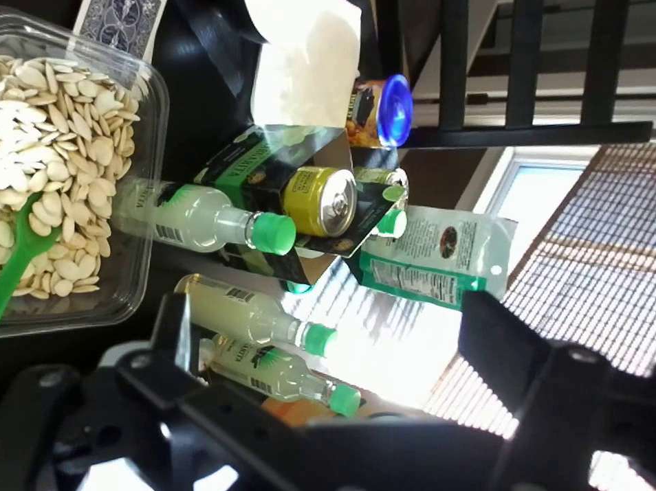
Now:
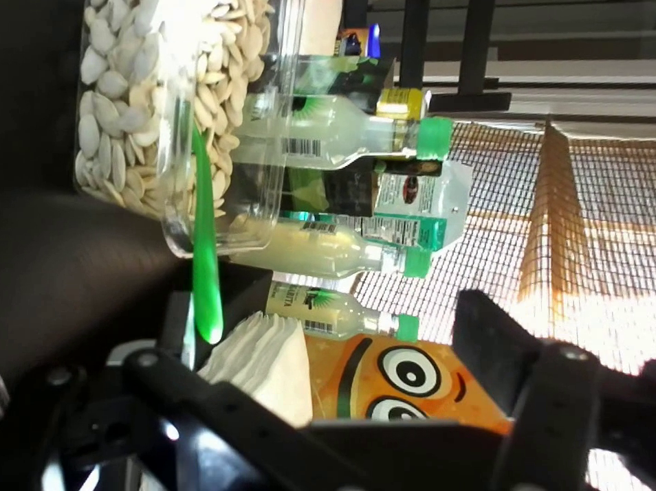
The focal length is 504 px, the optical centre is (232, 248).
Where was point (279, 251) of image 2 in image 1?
[207, 313]
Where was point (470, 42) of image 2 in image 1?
[594, 64]
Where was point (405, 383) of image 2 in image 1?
hidden
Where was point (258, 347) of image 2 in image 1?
hidden
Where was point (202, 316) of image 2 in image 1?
out of view
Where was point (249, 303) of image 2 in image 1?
hidden
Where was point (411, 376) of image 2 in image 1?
hidden
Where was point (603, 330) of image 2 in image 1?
out of view
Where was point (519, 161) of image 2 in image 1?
out of view
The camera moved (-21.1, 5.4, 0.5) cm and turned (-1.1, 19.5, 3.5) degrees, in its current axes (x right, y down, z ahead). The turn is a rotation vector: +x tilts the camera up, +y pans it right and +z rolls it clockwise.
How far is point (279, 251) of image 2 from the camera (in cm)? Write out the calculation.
Same point in image 1: (207, 313)
Lens distortion: small
Without the rotation = (207, 313) rotated by (1.1, -19.5, -3.5) degrees = (30, 315)
Disparity in x = 30 − 279 = -249 px
Pixels from centre = 30 − 232 = -202 px
Depth = (focal length × move right − pixels from centre × move ahead) / disparity = (504 × (-21.1) − (-202) × 0.5) / (-249) = (-10634.4 − (-101)) / (-249) = -10533.4 / (-249) = 42.3 cm
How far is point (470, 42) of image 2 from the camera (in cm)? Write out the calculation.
Same point in image 1: (594, 64)
Lens distortion: small
Without the rotation = (594, 64) rotated by (1.1, -19.5, -3.5) degrees = (370, 68)
Disparity in x = 370 − 470 = -100 px
Pixels from centre = 370 − 232 = 138 px
Depth = (focal length × move right − pixels from centre × move ahead) / disparity = (504 × (-21.1) − 138 × 0.5) / (-100) = (-10634.4 − 69) / (-100) = -10703.4 / (-100) = 107.0 cm
